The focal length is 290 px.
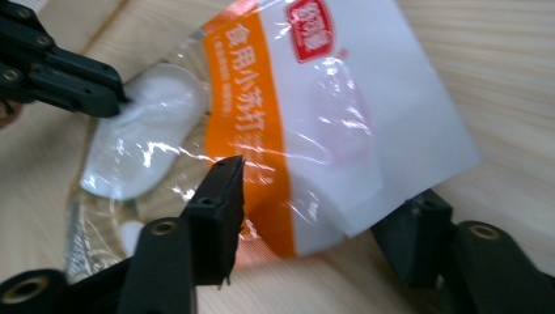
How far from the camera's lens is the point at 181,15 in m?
0.247

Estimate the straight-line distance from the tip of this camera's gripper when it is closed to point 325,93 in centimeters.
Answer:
3.4

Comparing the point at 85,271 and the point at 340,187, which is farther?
the point at 85,271

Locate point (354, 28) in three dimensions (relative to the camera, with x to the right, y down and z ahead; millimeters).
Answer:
(32, -54, 118)

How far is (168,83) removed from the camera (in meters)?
0.161

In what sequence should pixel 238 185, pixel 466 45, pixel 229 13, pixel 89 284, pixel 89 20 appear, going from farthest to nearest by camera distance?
pixel 89 20
pixel 229 13
pixel 466 45
pixel 238 185
pixel 89 284

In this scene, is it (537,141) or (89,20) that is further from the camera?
(89,20)

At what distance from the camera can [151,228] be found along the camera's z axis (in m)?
0.067

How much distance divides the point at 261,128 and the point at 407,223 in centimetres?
7.3

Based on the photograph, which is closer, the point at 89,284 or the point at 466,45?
the point at 89,284

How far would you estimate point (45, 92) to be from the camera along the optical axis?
0.160 m

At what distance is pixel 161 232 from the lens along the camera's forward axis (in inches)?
2.61

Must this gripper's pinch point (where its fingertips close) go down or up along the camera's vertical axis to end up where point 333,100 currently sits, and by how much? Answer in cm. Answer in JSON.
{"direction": "up", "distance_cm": 2.9}

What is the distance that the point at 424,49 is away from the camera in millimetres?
125

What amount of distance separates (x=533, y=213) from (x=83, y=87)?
20.8cm

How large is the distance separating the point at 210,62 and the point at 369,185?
11.0 cm

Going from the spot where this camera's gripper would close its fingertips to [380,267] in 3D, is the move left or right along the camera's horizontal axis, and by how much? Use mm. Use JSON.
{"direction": "right", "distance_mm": 27}

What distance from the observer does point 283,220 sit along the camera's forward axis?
109 mm

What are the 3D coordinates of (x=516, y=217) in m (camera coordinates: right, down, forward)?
(0.074, 0.019, 0.087)

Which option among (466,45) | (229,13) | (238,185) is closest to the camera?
(238,185)

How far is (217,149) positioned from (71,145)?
0.663 ft

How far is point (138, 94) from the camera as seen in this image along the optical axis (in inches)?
6.68

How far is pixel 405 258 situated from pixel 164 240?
0.193ft

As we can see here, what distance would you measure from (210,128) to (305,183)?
56 mm

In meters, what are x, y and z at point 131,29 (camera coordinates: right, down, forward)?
(-0.147, -0.129, 0.286)

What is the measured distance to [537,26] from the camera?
107mm

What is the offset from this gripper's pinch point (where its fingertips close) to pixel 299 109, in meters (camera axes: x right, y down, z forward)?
(0.001, -0.027, 0.009)
